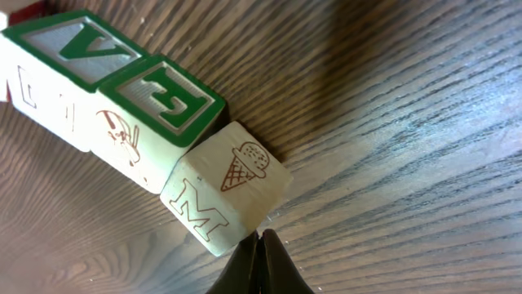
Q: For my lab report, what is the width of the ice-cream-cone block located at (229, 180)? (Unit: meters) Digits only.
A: 0.038
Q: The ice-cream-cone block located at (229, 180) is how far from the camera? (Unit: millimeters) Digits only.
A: 84
